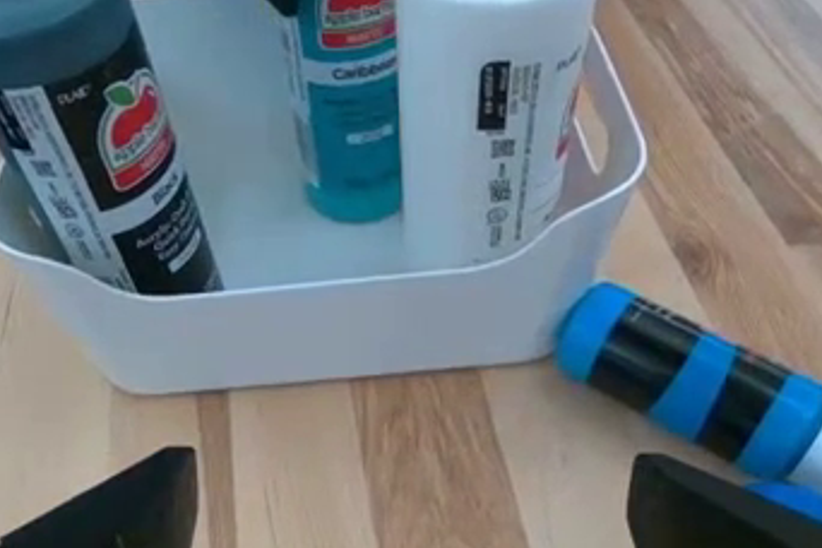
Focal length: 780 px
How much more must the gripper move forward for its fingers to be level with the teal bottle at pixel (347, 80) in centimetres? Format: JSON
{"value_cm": 18.5}

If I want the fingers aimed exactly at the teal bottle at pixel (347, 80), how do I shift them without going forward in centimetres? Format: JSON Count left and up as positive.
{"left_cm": 1.0, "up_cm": 4.7}

